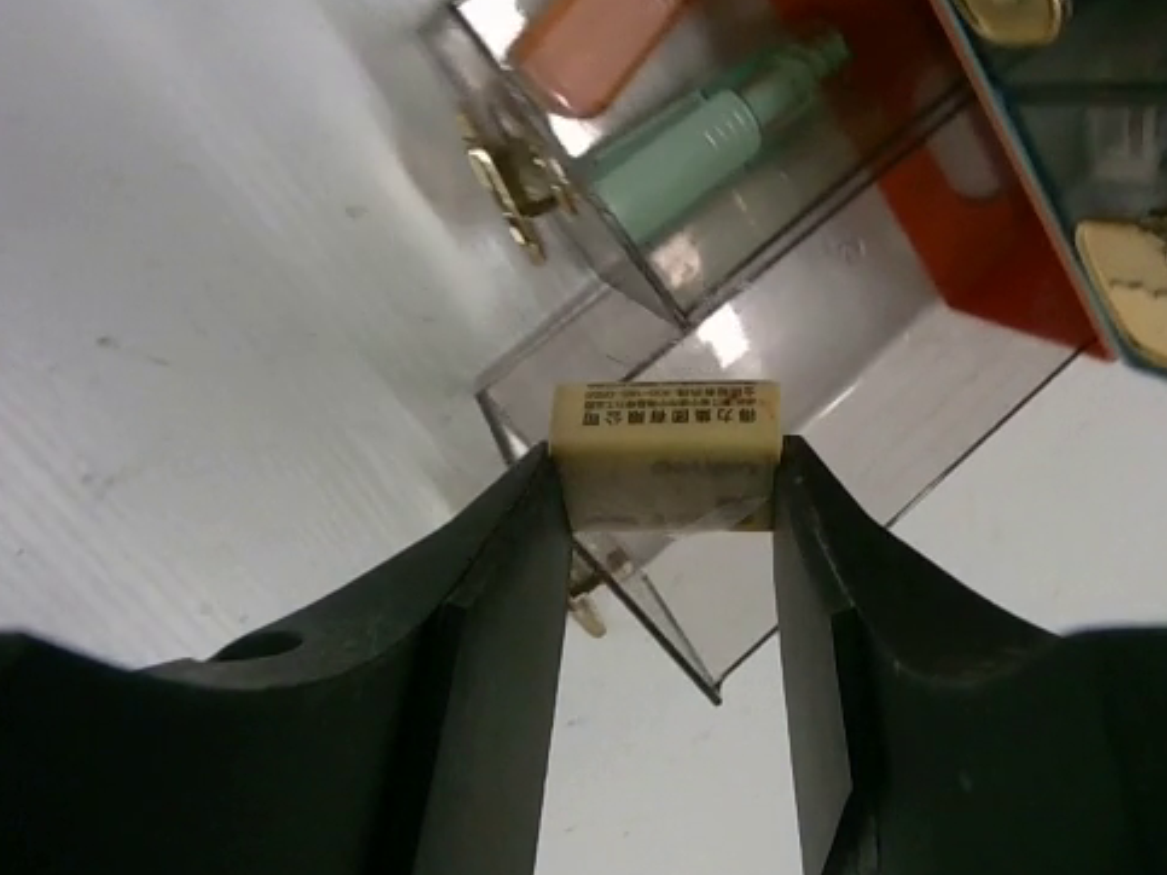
Is the small cream eraser small enough across to fit a 10 millimetres opening? True or false? false
Quick one: depth of the small cream eraser? 133 millimetres
